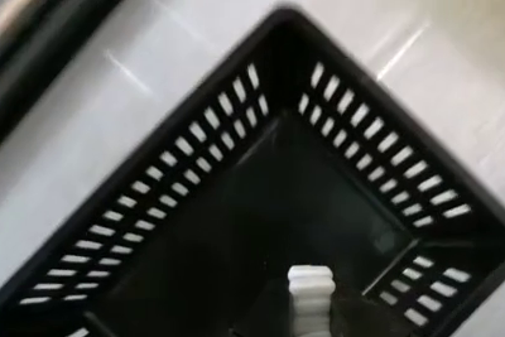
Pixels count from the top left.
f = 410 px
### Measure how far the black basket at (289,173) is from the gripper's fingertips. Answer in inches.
3.2 inches

